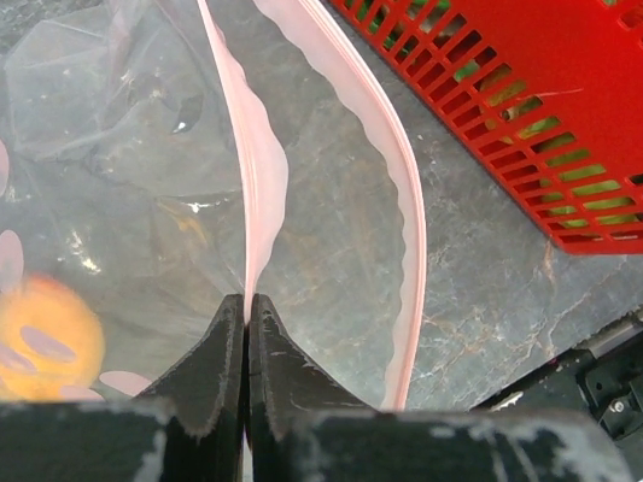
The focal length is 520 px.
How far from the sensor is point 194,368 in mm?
92

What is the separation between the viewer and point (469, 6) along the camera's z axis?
1.148 feet

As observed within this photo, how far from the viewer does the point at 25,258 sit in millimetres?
336

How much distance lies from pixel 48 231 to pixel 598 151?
37.4 cm

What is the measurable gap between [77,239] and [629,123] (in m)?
0.357

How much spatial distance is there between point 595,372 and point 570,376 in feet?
0.064

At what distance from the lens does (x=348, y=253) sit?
1.383 ft

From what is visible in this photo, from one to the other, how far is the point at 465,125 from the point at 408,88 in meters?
0.062

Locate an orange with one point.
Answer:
(36, 335)

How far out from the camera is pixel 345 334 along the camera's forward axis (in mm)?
410

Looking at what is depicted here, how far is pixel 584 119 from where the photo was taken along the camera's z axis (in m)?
0.357

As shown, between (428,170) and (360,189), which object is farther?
(428,170)

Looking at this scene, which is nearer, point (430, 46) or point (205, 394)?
point (205, 394)

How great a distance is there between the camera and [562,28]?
321 mm

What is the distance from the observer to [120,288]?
1.119ft

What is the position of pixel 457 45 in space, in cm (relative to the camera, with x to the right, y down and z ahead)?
(9.5, -13.9, 38.4)

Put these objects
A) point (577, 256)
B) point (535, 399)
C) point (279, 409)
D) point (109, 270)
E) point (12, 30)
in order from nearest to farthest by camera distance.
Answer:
point (279, 409) → point (109, 270) → point (12, 30) → point (535, 399) → point (577, 256)

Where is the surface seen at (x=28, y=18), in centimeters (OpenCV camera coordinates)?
(-22.3, -17.0, 37.0)
